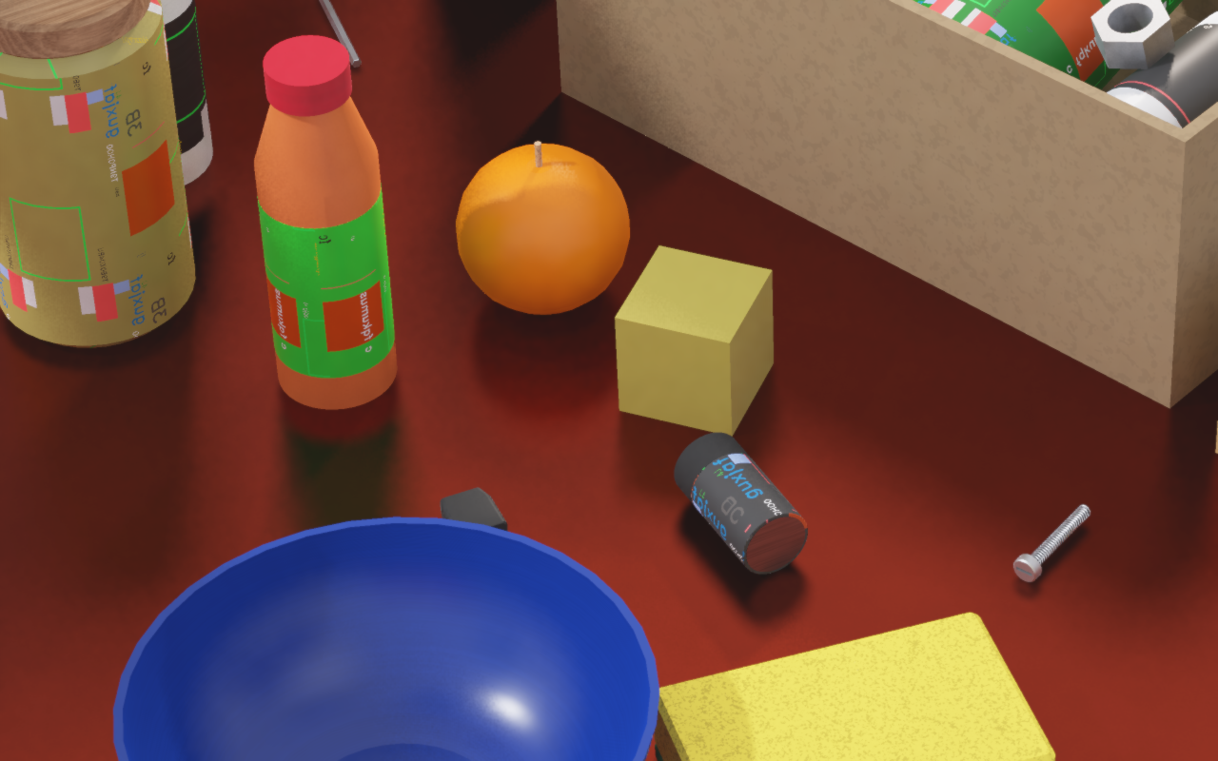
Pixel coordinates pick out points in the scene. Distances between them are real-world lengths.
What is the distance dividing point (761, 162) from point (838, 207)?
1.52 inches

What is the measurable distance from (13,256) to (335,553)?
216 mm

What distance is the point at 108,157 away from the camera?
157.6 centimetres

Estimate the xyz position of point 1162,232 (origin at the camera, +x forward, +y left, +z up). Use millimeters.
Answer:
(1541, -193, 52)

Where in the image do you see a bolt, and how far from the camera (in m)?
(1034, 560), 1.515 m

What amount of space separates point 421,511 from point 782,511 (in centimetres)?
13.4

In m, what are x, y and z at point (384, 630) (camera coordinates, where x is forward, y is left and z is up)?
(1.478, 0.075, -0.084)

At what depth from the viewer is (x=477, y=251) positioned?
1613mm

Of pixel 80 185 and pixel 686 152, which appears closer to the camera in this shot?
pixel 80 185

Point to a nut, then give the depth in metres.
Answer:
(1137, 43), 1.595 metres

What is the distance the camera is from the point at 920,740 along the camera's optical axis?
1.420m

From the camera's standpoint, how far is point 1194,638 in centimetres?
149.5

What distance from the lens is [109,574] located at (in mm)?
1541

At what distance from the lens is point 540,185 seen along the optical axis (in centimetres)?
160.6

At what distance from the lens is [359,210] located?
5.093ft

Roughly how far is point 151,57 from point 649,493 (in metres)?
0.236

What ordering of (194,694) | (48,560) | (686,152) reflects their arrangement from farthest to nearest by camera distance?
1. (686,152)
2. (48,560)
3. (194,694)

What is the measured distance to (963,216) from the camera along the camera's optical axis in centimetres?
161.2

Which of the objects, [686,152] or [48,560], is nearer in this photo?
[48,560]
